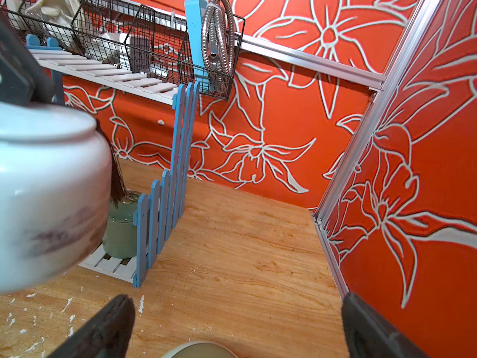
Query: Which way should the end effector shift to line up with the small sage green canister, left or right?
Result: Left
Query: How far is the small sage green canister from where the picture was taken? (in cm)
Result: 35.5 cm
